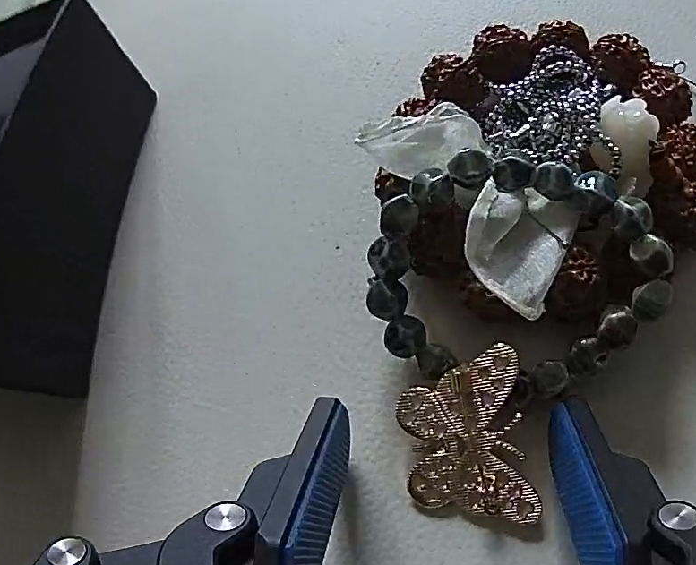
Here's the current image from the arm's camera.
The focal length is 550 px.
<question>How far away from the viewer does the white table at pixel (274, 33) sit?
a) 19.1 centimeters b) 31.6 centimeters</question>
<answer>a</answer>
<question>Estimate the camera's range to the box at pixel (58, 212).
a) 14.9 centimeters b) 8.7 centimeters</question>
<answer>a</answer>
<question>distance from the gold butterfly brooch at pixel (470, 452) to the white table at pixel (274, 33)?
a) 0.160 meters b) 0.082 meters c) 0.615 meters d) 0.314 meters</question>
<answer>a</answer>
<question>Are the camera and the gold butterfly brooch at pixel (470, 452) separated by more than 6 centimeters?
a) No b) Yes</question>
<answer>b</answer>
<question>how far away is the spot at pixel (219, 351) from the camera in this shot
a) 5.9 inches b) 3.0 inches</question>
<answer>a</answer>
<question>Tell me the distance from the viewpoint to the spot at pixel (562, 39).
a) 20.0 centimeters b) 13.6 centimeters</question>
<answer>b</answer>
